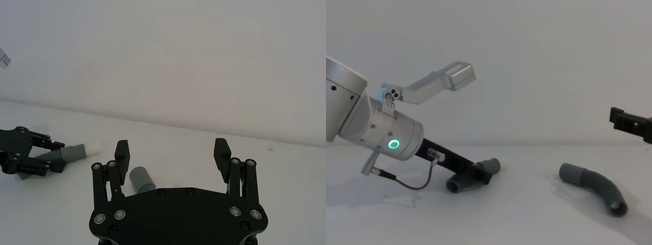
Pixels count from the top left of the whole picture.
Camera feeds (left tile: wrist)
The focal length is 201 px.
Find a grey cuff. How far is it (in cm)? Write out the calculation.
Pixel: (141, 178)
Edges: (132, 184), (150, 175)
Apparent span = sqrt((150 - 132)^2 + (184 - 175)^2) = 20 px
Real span: about 2.7 cm
Distance = focal length * real span / apparent span = 201 * 2.7 / 20 = 27.1 cm
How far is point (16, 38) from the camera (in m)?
0.47
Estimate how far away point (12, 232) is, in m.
0.24
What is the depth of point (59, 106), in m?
0.55
